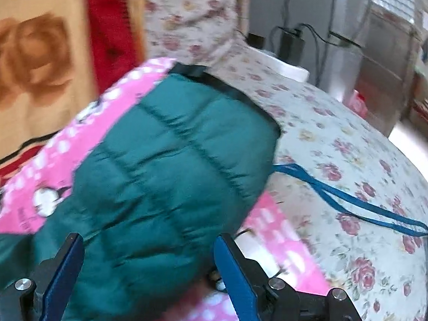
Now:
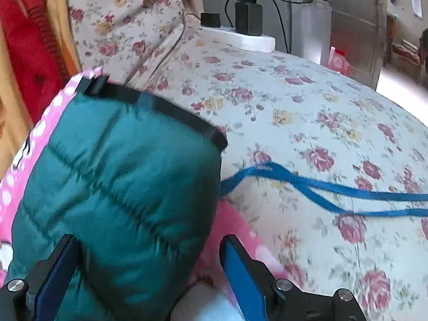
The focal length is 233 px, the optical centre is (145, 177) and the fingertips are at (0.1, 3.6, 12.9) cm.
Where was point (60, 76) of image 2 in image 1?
[133, 56]
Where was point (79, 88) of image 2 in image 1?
[175, 70]
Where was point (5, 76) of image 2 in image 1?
[83, 41]
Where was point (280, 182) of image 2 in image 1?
[301, 180]
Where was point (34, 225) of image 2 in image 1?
[115, 166]
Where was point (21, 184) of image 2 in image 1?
[87, 135]
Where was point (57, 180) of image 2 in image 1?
[151, 133]
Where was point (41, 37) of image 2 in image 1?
[122, 16]
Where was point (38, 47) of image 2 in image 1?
[118, 24]
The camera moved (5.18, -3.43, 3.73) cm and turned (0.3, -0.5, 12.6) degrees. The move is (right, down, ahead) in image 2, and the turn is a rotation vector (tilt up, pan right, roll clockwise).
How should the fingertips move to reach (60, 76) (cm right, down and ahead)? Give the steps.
In image 1: (133, 56)
Lens distortion: too large to triangulate
Depth by eye ≈ 23.8 cm
Right of the camera ≈ -9.9 cm
Down from the camera ≈ -11.7 cm
Offset = (right, down, depth) - fingertips = (-9.9, -11.7, 23.8) - (0.1, 3.6, 12.9) = (-10.0, -15.3, 10.9) cm
Would closing now pinch that exact spot? no
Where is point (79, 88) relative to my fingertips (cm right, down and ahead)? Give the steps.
In image 1: (175, 70)
Lens distortion: too large to triangulate
Depth by eye ≈ 14.9 cm
Right of the camera ≈ -4.6 cm
Down from the camera ≈ -6.2 cm
Offset = (right, down, depth) - fingertips = (-4.6, -6.2, 14.9) - (0.1, 3.6, 12.9) = (-4.7, -9.8, 2.0) cm
Would closing now pinch that exact spot? no
